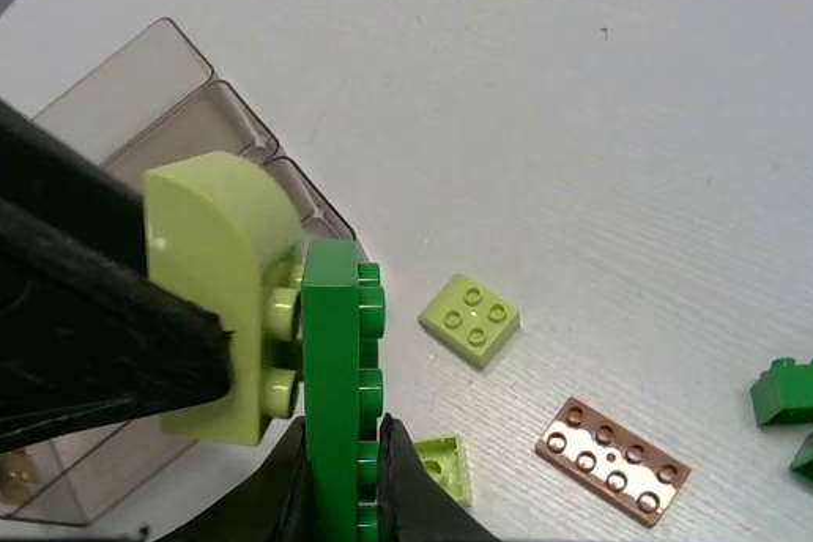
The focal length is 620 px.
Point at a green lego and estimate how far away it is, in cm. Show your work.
Position in the image: (465, 317)
Endpoints: (439, 293), (501, 344)
Size in pixels = sqrt((501 - 439)^2 + (344 - 293)^2) = 80 px
Actual size ≈ 4.4 cm
Depth = focal length * actual size / size in pixels = 620 * 4.4 / 80 = 34.1 cm
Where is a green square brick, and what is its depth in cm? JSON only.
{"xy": [441, 454], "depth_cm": 30.7}
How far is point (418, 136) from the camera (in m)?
0.392
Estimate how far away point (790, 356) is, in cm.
29.2
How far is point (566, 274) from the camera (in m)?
0.335
